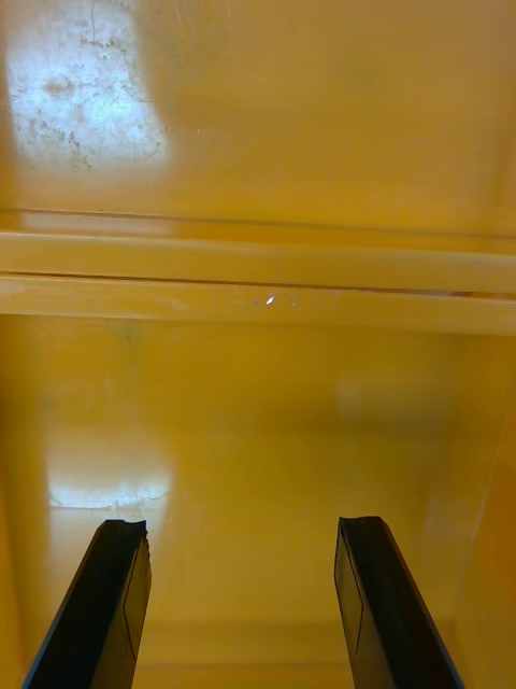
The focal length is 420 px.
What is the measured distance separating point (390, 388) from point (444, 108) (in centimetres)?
14.6

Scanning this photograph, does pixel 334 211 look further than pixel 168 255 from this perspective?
Yes

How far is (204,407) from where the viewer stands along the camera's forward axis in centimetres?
24.1

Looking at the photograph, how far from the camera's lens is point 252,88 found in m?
0.195

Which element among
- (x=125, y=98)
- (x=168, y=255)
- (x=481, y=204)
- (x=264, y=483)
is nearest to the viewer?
(x=168, y=255)

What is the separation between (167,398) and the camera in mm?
238

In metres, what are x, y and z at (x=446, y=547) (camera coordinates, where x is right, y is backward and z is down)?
(0.133, -0.279, 0.142)

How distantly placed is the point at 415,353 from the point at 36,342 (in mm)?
209

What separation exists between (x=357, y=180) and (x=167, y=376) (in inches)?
5.62

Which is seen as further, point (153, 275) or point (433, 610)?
point (433, 610)

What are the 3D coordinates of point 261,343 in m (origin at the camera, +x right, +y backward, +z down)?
(0.008, -0.231, 0.005)

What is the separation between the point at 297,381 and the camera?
0.239 metres

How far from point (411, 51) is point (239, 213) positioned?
0.108m

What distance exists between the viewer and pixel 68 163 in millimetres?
201

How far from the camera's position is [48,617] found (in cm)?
28.1

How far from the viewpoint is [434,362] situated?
240 mm

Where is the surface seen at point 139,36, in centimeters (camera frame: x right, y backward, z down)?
(-4.8, -18.6, -13.3)

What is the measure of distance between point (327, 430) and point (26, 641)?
0.252 meters

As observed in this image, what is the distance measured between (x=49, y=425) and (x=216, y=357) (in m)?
0.104

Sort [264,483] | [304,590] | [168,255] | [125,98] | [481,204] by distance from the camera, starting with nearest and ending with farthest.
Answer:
[168,255]
[125,98]
[481,204]
[264,483]
[304,590]

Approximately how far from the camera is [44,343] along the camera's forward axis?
22.6 centimetres

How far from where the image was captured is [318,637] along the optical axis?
296mm

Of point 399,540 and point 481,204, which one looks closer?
point 481,204
